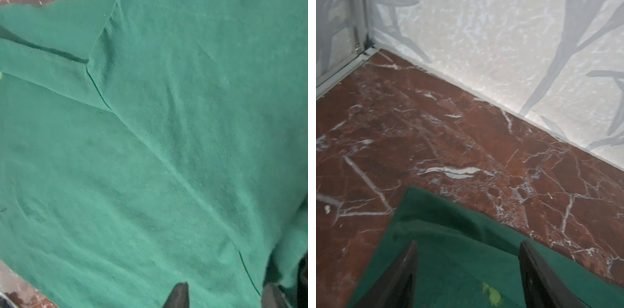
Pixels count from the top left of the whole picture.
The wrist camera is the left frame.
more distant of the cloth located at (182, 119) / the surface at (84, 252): The surface at (84, 252)
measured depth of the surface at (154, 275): 0.250 m
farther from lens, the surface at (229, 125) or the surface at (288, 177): The surface at (229, 125)
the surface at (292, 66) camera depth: 0.116 m
